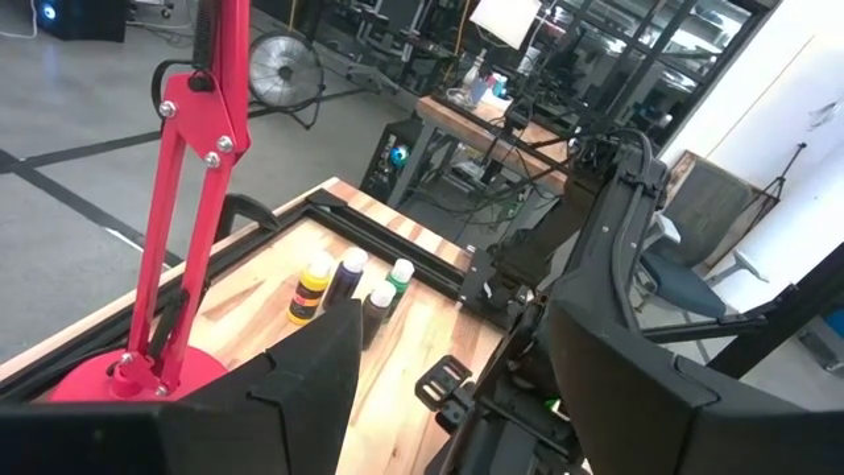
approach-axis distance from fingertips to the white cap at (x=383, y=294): 0.37 meters
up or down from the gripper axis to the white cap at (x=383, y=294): down
